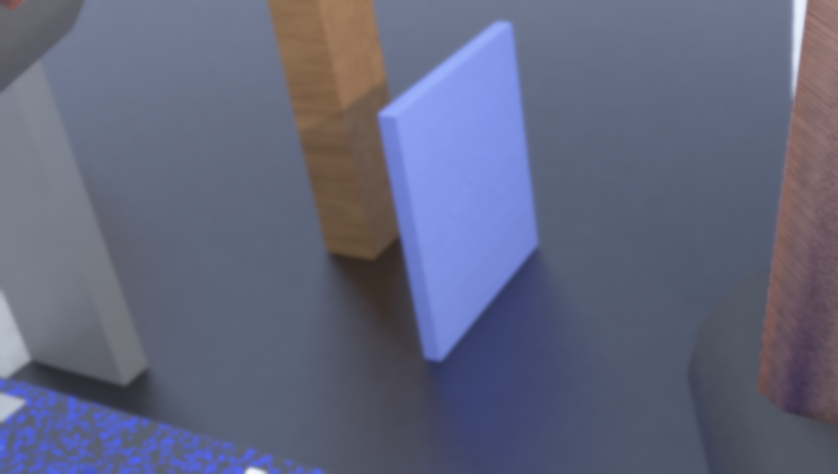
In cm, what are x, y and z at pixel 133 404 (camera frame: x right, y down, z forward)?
(-55.2, 32.4, 201.9)

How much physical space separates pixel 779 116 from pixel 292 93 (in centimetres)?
127.3

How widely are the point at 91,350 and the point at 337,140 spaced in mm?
661

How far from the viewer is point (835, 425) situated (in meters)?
0.266

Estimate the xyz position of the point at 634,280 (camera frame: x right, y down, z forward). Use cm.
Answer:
(43.8, 8.9, 211.4)

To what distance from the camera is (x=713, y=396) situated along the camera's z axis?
31.9cm

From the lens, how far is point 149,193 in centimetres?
287.7

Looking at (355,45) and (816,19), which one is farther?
(355,45)

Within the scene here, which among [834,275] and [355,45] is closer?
[834,275]

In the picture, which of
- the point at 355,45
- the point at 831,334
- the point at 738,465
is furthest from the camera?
the point at 355,45

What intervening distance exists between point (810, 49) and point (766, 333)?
8.3cm

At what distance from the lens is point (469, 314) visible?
6.744ft

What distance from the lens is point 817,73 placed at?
24.0 centimetres

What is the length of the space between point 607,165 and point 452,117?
79.8 centimetres

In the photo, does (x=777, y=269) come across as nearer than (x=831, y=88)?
No

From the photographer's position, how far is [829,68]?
0.235 m

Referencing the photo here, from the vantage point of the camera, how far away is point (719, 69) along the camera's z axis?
2.992 metres

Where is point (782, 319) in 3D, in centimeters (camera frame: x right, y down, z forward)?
(9.6, 2.2, 27.5)

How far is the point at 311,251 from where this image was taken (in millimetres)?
2439

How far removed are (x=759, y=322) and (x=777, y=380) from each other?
3.6cm

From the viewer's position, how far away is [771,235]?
85.86 inches

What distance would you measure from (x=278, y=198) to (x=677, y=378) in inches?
49.51

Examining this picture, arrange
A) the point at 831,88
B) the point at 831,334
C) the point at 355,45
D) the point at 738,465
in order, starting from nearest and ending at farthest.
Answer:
the point at 831,88
the point at 831,334
the point at 738,465
the point at 355,45
